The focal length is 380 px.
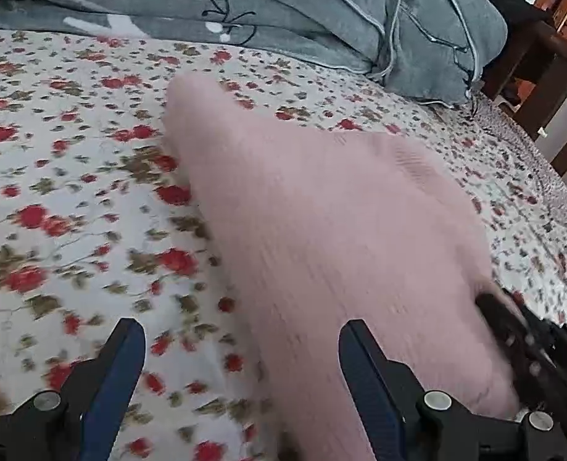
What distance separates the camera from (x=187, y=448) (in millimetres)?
137

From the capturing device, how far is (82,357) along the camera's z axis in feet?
0.462

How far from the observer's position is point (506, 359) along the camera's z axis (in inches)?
7.49

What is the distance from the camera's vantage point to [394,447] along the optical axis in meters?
0.071

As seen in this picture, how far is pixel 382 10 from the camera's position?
1.738 ft

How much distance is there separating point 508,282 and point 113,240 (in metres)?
0.337

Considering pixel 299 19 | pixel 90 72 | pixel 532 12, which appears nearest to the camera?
pixel 90 72

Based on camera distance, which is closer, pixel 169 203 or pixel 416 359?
pixel 416 359

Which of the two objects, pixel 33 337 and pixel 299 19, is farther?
pixel 299 19

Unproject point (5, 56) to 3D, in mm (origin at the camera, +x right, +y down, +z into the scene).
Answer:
(-274, -178, 277)

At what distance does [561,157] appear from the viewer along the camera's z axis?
2.122ft

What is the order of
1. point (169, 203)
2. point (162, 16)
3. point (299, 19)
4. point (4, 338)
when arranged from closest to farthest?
point (4, 338) → point (169, 203) → point (162, 16) → point (299, 19)

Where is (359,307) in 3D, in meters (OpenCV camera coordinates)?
(0.036, 0.035, 0.172)

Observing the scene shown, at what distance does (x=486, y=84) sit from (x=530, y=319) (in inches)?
30.30

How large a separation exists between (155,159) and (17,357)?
17.2 centimetres

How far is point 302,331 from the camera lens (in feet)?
0.524

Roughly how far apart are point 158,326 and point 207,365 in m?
0.030

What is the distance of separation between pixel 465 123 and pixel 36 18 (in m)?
0.743

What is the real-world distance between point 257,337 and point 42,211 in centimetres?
14.0

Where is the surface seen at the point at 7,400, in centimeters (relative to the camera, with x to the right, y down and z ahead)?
(-10.9, 7.0, 11.2)

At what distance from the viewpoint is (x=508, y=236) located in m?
0.395

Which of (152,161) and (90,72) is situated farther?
(90,72)

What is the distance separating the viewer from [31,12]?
30.8 cm
